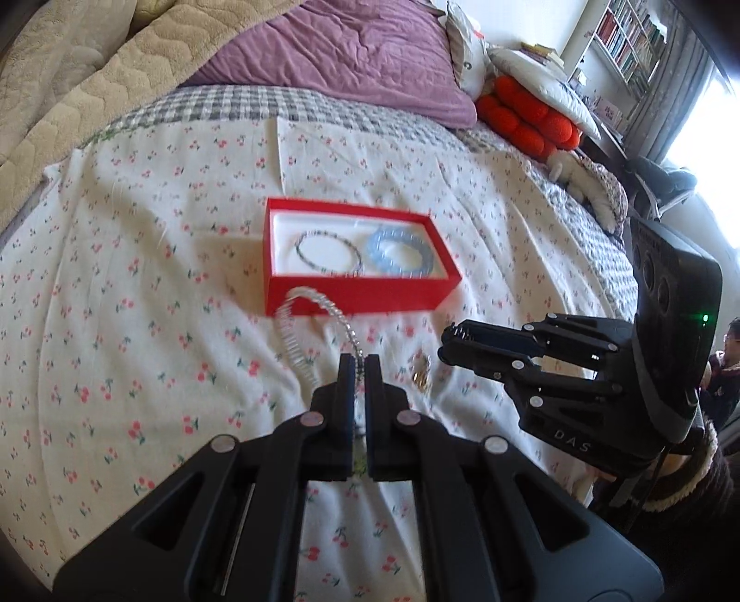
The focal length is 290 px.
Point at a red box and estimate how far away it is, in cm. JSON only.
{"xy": [351, 296], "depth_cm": 23.6}
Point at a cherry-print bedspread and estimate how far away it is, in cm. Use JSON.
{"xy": [138, 324], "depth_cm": 18.2}
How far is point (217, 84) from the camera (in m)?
0.415
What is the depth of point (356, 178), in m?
0.382
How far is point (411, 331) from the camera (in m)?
0.269
